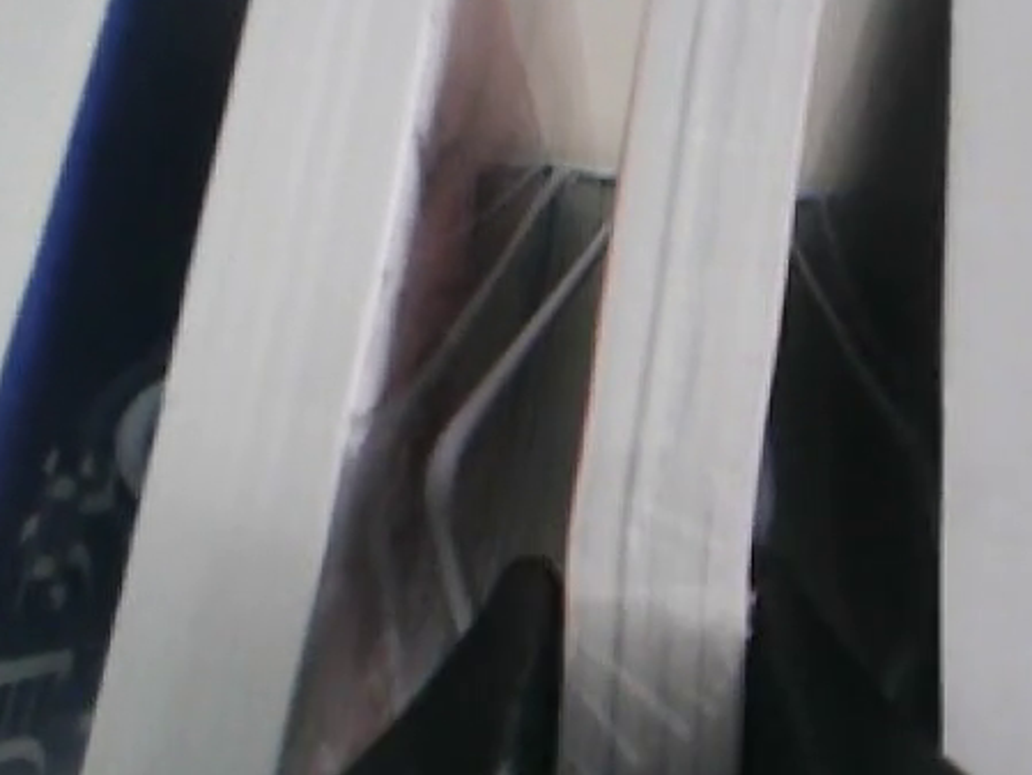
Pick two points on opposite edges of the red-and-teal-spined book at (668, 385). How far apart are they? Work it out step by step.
Physical span ≈ 1.5 cm
Opposite edges: (594, 378), (765, 396)
Apparent span = √((765 - 594)² + (396 - 378)²) = 172 px
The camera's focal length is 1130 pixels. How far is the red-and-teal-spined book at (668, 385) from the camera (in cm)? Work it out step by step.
Depth = focal length · physical span / apparent span = 1130 · 1.5 / 172 = 9.9 cm
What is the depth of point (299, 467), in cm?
9.6
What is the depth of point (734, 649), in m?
0.093
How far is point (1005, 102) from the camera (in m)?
0.102
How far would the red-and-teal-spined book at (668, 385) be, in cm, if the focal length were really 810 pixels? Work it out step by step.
Depth = focal length · physical span / apparent span = 810 · 1.5 / 172 = 7.1 cm
